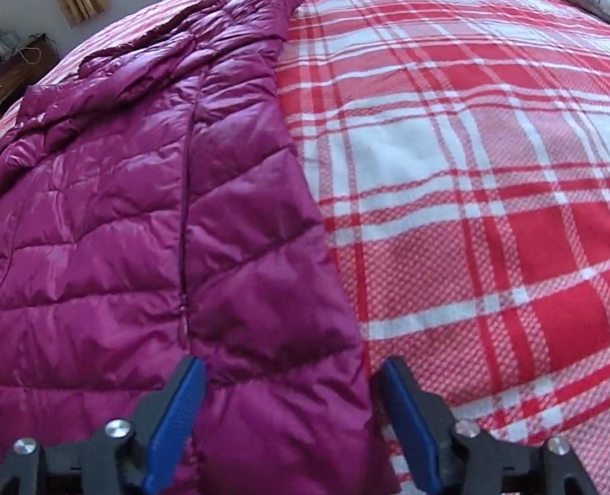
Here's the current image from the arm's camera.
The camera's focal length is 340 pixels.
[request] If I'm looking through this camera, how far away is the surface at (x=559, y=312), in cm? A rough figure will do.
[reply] The surface at (x=559, y=312) sits about 11 cm away.
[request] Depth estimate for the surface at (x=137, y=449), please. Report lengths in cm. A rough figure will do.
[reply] Somewhere near 6 cm.
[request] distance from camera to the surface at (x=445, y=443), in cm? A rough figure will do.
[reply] About 7 cm from the camera.
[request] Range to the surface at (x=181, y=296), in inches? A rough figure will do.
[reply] It's roughly 5 in from the lens.
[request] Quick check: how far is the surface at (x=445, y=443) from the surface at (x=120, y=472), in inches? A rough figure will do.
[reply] approx 3 in
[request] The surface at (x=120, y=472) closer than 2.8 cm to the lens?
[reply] no
